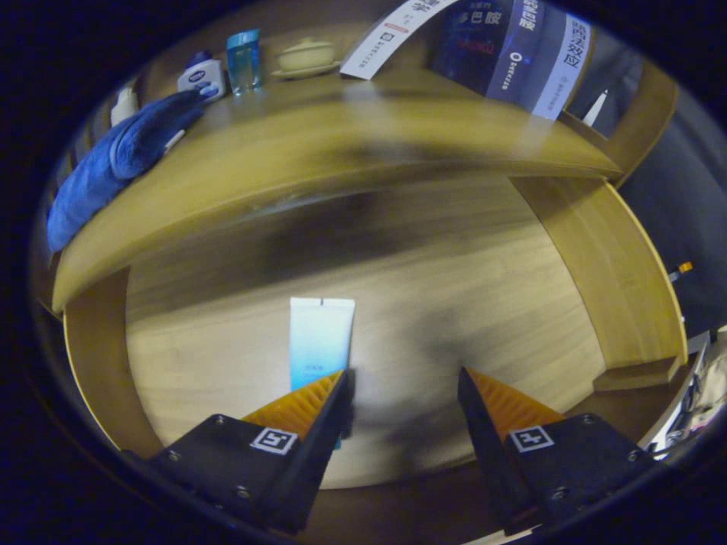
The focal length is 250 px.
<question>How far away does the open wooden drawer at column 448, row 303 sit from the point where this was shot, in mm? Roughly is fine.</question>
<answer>189</answer>
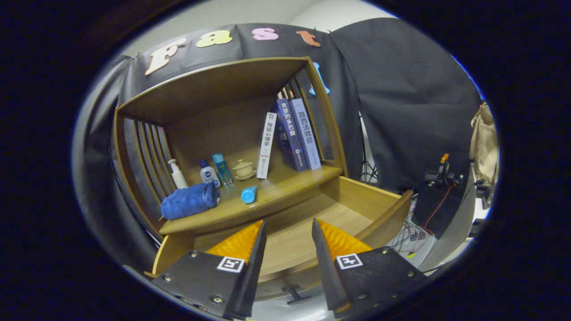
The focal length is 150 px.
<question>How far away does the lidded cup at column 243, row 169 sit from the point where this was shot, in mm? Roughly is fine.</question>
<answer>508</answer>
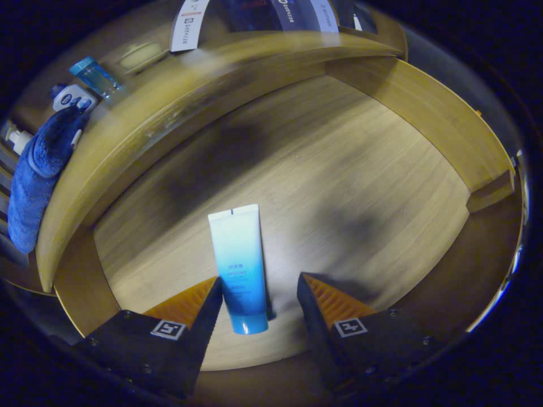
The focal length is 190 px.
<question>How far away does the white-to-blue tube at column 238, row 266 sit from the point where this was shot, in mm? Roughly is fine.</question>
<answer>144</answer>
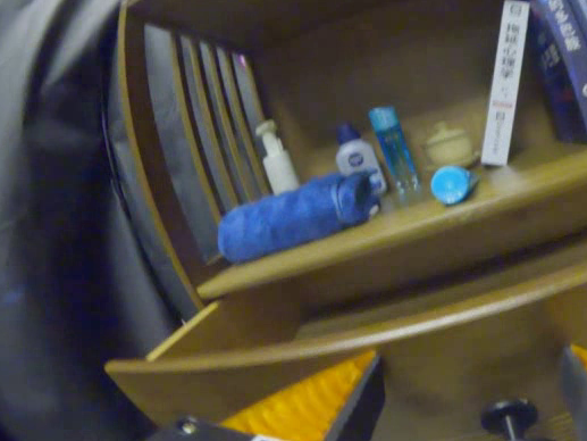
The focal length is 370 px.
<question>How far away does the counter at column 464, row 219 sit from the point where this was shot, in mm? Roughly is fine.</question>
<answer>260</answer>
